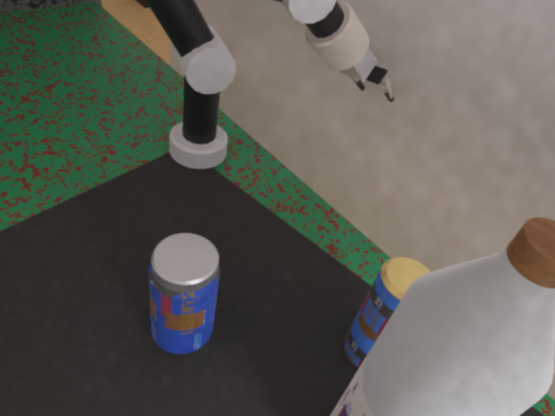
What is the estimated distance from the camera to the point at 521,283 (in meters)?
0.212

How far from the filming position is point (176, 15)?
517 mm

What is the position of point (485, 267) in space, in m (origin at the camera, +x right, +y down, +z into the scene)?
(0.105, 0.030, 0.230)

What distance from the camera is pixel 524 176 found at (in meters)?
0.634

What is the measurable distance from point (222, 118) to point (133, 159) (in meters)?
0.181

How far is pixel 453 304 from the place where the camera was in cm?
23.6

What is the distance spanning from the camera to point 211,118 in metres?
0.636

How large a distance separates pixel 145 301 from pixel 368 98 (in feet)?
1.666

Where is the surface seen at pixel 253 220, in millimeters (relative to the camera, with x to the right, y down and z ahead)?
(-32, 16, 619)

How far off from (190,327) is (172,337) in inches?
0.96

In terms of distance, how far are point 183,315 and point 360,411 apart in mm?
178

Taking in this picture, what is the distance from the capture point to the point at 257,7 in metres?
0.919

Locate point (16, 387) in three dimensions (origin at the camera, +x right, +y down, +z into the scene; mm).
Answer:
(-236, 162, 420)

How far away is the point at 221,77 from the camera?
22.93 inches

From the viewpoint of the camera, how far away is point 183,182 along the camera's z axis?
2.126 feet

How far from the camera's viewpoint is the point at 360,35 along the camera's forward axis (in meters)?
0.612

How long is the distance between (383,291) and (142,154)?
427mm
